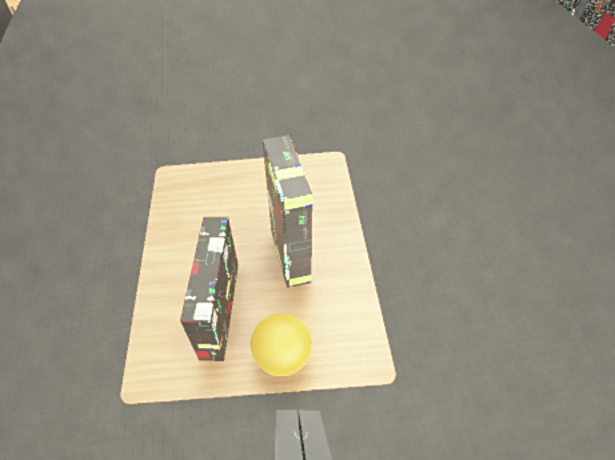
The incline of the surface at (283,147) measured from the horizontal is 0 deg.
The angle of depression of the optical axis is 50 deg.
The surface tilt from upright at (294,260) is 0 deg.
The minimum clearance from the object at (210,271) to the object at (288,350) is 2.8 cm.
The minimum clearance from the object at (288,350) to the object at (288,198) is 5.1 cm.
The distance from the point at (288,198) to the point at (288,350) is 12.9 cm.
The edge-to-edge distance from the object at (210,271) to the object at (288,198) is 4.6 cm.
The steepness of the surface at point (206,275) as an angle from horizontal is 0 deg.
